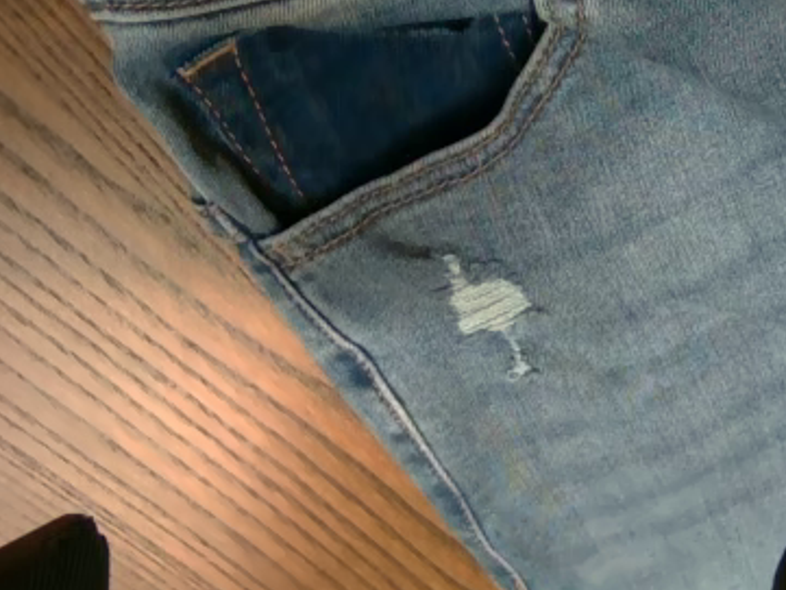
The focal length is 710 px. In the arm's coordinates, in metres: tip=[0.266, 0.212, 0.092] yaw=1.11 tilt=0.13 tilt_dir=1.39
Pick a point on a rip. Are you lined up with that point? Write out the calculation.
Rip: pixel (490, 303)
Going straight down, the gripper lands at: (394, 275)
Gap right in the picture ≈ 0.027 m
Gap up in the picture ≈ -0.009 m
Picture right, in the arm's axes = (cos(yaw), sin(yaw)) = (cos(1.11), sin(1.11)) = (0.445, 0.896)
Picture up, in the arm's axes = (-sin(yaw), cos(yaw)) = (-0.896, 0.445)
Move = gap right × picture right + gap up × picture up = 0.027 × (0.445, 0.896) + (-0.009) × (-0.896, 0.445) = (0.020, 0.020) m
New position = tip + move = (0.266, 0.212) + (0.020, 0.020) = (0.286, 0.232) m
Distance to move = √(0.020² + 0.020²) = 0.028 m
Lined up (within 0.02 m)? 0.028 ≥ 0.02, so no
